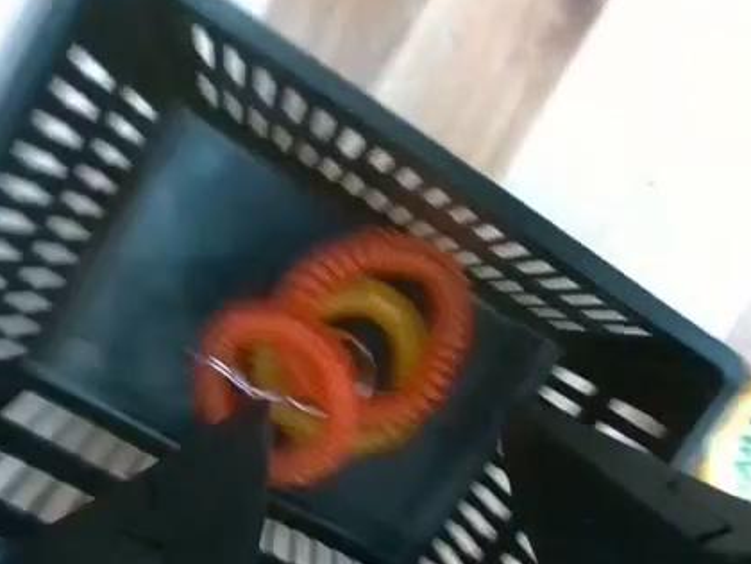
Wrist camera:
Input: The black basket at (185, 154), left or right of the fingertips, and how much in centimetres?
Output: 5.2 cm to the left
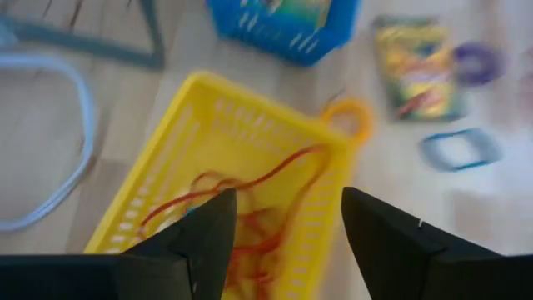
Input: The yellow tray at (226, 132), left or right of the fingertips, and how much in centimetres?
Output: 4.2 cm to the left
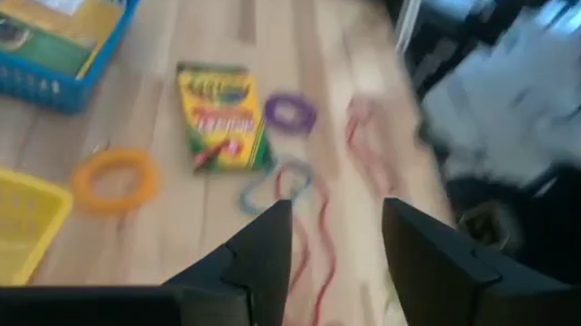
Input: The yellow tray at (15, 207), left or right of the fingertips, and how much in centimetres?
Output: 16.6 cm to the left
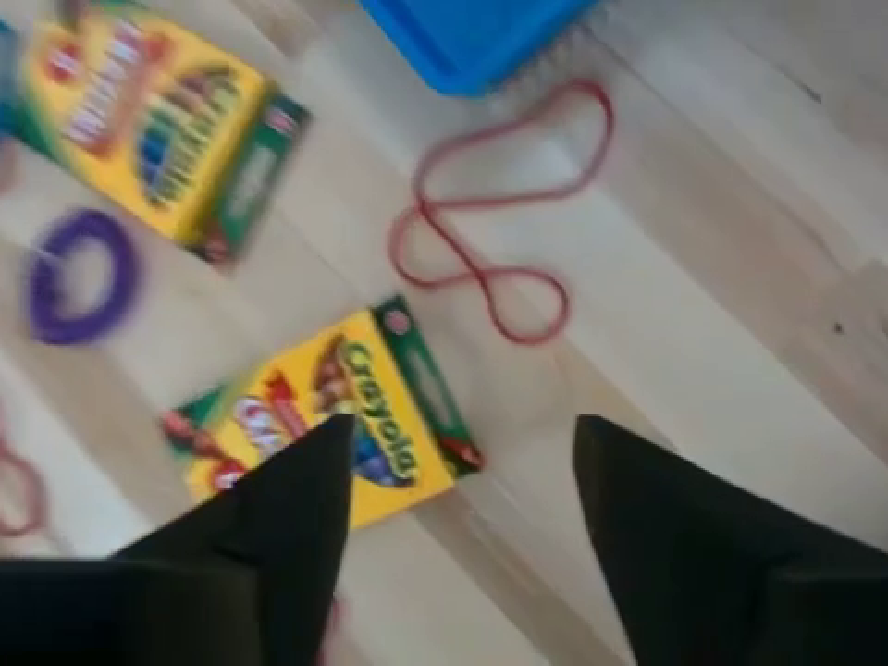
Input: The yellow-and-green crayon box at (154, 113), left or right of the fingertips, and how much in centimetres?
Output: 10.7 cm to the left
